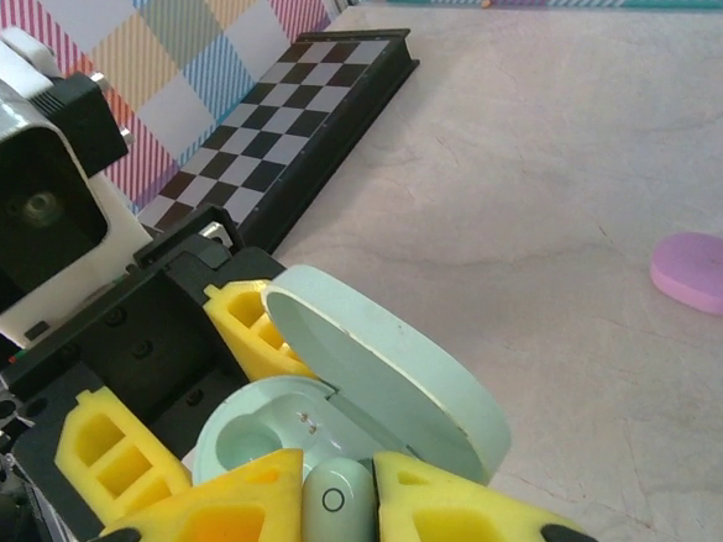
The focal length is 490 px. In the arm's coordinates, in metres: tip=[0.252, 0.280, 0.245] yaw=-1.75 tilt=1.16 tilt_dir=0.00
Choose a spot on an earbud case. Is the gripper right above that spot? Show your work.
Earbud case: pixel (333, 412)
Going straight down, the gripper lands at: (339, 477)
Gap right in the picture: about -0.004 m
Gap up in the picture: about 0.018 m
Picture right, in the arm's axes = (cos(yaw), sin(yaw)) = (cos(-1.75), sin(-1.75)) = (-0.178, -0.984)
Picture up, in the arm's axes = (-sin(yaw), cos(yaw)) = (0.984, -0.178)
Move = gap right * picture right + gap up * picture up = -0.004 * (-0.178, -0.984) + 0.018 * (0.984, -0.178) = (0.018, 0.001) m
Goal = tip + move = (0.252, 0.280) + (0.018, 0.001) = (0.270, 0.281) m
Distance to move = sqrt(0.018^2 + 0.001^2) = 0.018 m
Lined up (within 0.02 m)? 0.018 < 0.02, so yes
